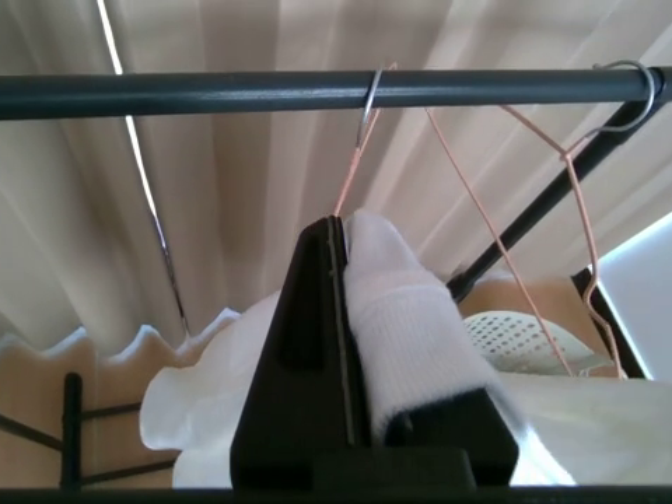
the spot at (220, 297) minus the spot at (14, 157) depth (inches): 23.3
farther one between the spot at (170, 268) and the spot at (623, 21): spot at (170, 268)
distance camera to the spot at (599, 203) (inches): 48.7
camera-nearest of the spot at (70, 91) and the spot at (84, 384): spot at (70, 91)
measured distance the spot at (170, 268) to the spot at (14, 157) (inches): 14.5
